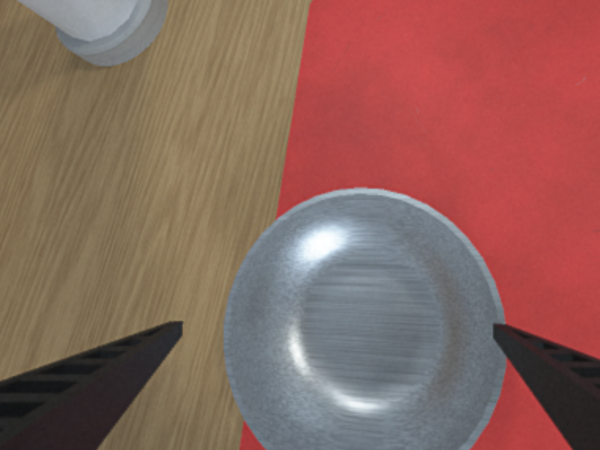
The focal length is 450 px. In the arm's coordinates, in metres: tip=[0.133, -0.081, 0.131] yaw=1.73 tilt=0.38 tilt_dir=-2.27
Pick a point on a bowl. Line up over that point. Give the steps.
Bowl: pixel (364, 332)
Where the gripper would land: (387, 318)
Error right in the image ≈ -0.013 m
Error up in the image ≈ -0.008 m
Image right, in the arm's axes = (cos(yaw), sin(yaw)) = (cos(1.73), sin(1.73)) = (-0.159, 0.987)
Image up, in the arm's axes = (-sin(yaw), cos(yaw)) = (-0.987, -0.159)
Move = error right × image right + error up × image up = -0.013 × (-0.159, 0.987) + (-0.008) × (-0.987, -0.159) = (0.010, -0.012) m
Target = tip + move = (0.133, -0.081) + (0.010, -0.012) = (0.143, -0.093) m
Length of the move = √(0.010² + (-0.012)²) = 0.016 m
Already lined up (within 0.02 m)? 0.016 < 0.02, so yes
